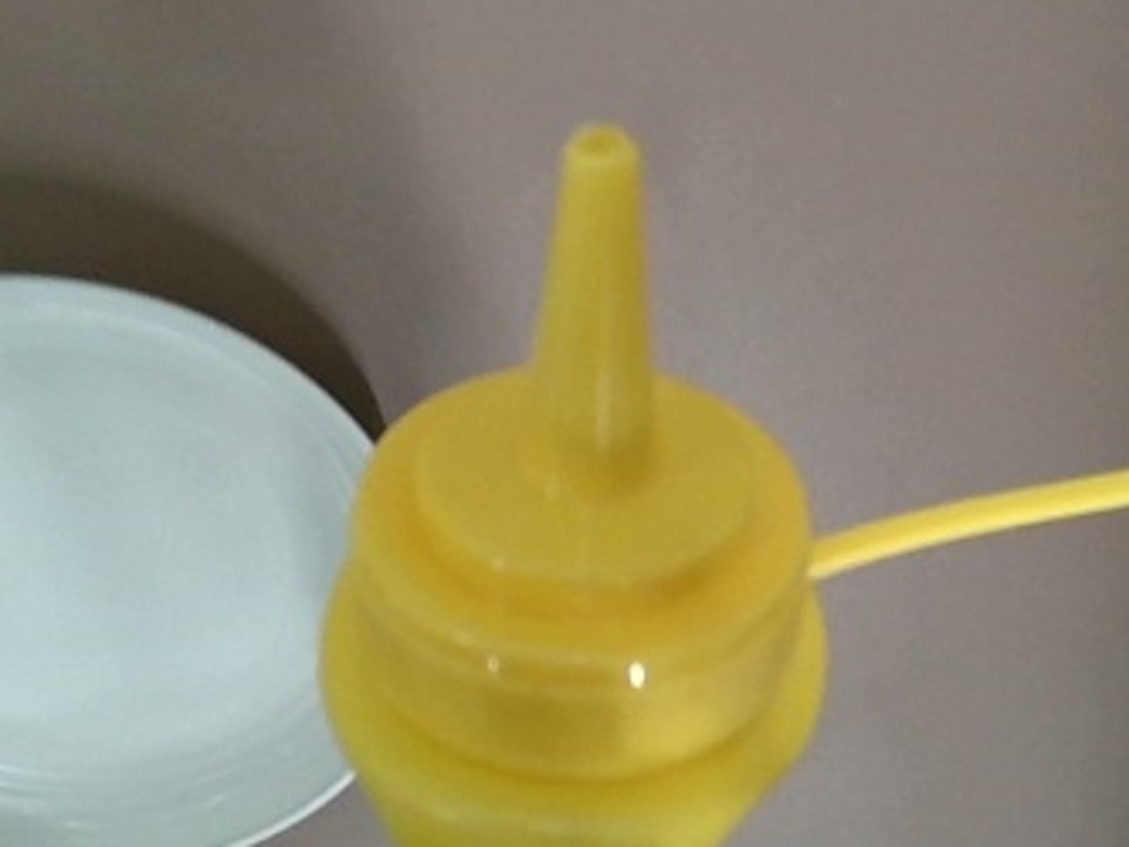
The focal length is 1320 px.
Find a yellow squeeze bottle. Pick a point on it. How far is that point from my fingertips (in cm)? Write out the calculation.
Where the fingertips would meet: pixel (572, 845), depth ≈ 16.4 cm
Yellow squeeze bottle: pixel (571, 652), depth ≈ 9.8 cm
Ahead = object depth − fingertip depth = 9.8 − 16.4 = -6.6 cm
Right of the fingertips ≈ 0.4 cm
Down from the fingertips ≈ -3.9 cm
Total distance = √(ahead² + right² + down²) = √((-6.6)² + 0.4² + (-3.9)²) = 7.7 cm
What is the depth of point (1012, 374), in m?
0.40
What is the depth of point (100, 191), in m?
0.32
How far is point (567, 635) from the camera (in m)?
0.10
